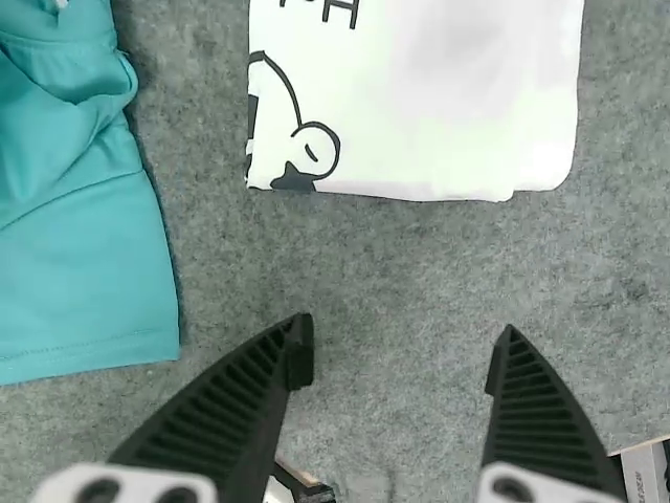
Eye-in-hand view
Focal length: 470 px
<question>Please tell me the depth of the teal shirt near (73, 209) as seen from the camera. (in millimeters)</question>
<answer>approx. 240 mm</answer>
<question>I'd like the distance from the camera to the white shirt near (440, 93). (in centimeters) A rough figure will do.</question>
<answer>approx. 23 cm</answer>
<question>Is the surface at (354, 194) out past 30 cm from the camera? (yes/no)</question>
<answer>no</answer>
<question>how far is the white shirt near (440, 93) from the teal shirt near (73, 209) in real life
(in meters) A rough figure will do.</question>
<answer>approx. 0.19 m</answer>
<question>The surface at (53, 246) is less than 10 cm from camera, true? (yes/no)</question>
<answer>no</answer>
